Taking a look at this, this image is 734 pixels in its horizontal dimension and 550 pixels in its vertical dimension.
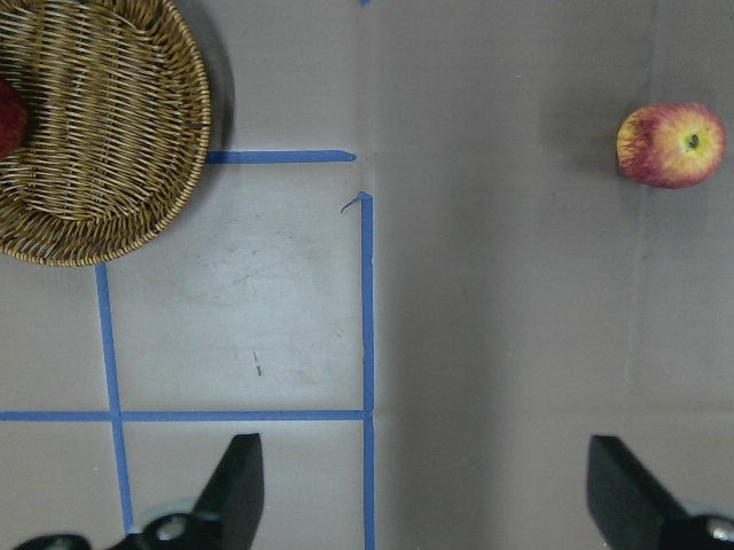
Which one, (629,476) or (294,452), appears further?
(294,452)

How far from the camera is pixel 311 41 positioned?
442 millimetres

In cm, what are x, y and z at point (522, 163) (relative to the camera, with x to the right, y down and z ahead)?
(13.1, -9.8, 45.8)

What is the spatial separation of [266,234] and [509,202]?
8.48 inches

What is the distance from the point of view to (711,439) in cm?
50.1

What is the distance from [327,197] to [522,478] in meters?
0.324

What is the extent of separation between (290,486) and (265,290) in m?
0.195

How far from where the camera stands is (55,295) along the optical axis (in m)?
0.483

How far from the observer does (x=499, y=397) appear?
0.496 meters

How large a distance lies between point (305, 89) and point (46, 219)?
251 mm

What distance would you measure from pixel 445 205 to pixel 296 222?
0.432 ft

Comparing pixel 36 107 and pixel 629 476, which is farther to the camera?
pixel 36 107

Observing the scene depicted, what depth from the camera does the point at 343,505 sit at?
518 mm

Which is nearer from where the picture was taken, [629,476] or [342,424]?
[629,476]

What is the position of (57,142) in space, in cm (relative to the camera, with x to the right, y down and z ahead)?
(-26.6, -11.5, 45.2)

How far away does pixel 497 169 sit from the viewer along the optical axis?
18.07 inches

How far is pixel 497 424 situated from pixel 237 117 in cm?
36.3

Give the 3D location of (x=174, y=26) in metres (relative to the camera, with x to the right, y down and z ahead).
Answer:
(-0.149, -0.192, 0.406)

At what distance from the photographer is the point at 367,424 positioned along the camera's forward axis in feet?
1.650

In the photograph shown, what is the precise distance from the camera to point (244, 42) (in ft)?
1.451

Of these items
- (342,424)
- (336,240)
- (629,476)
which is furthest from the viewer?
(342,424)

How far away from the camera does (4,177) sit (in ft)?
1.495

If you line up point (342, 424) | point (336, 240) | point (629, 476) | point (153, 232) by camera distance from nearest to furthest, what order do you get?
point (629, 476), point (153, 232), point (336, 240), point (342, 424)
